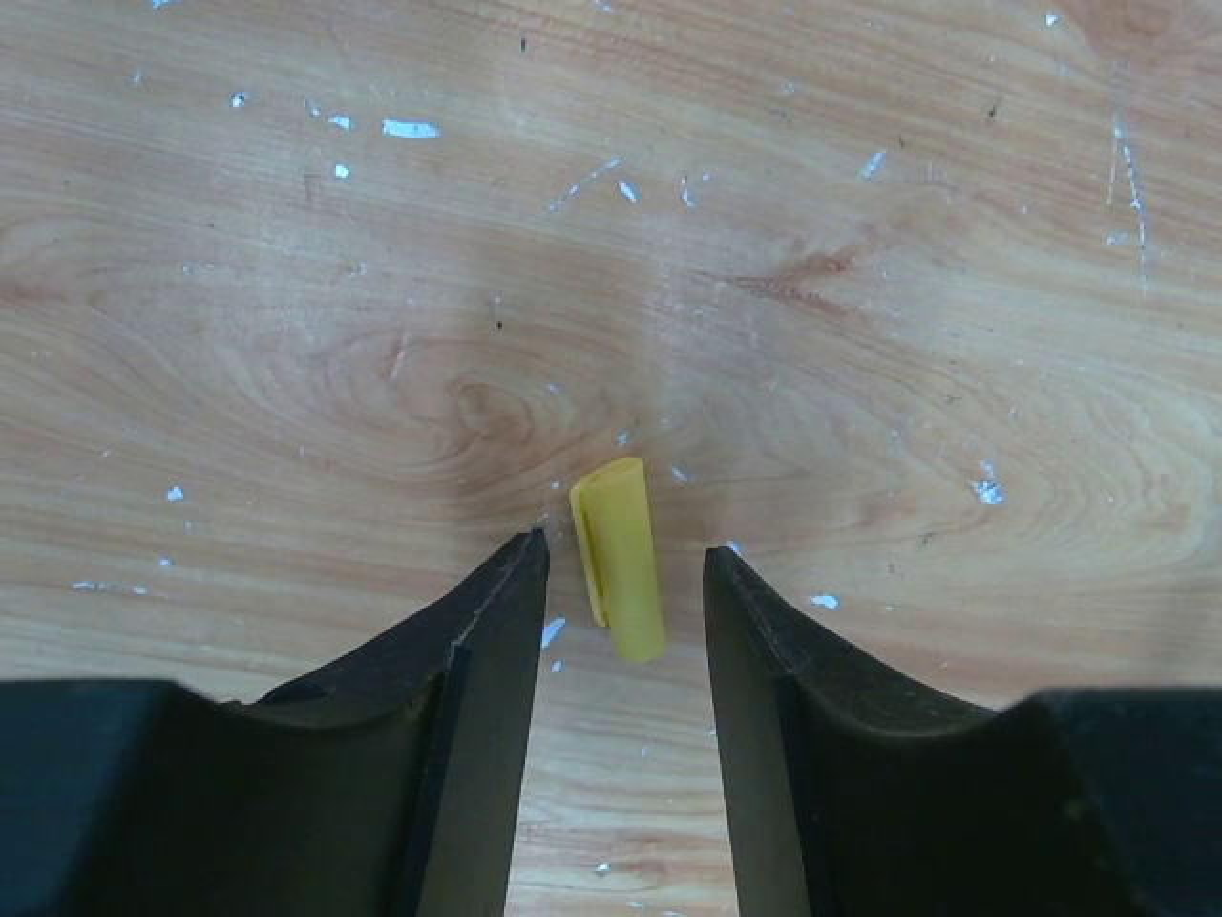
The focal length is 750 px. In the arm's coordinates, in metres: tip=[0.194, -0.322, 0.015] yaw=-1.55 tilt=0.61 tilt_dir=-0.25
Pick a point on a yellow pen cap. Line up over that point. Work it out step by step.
Yellow pen cap: pixel (608, 497)
Going straight down, the gripper lands at: (618, 557)
Offset right in the image: about -0.003 m
Offset up in the image: about 0.013 m
Image right, in the arm's axes = (cos(yaw), sin(yaw)) = (cos(-1.55), sin(-1.55)) = (0.021, -1.000)
Image up, in the arm's axes = (-sin(yaw), cos(yaw)) = (1.000, 0.021)
Move = offset right * image right + offset up * image up = -0.003 * (0.021, -1.000) + 0.013 * (1.000, 0.021) = (0.013, 0.003) m
Goal = tip + move = (0.194, -0.322) + (0.013, 0.003) = (0.207, -0.319) m
Distance to move = sqrt(0.013^2 + 0.003^2) = 0.013 m
Lined up already (within 0.02 m)? 0.013 < 0.02, so yes
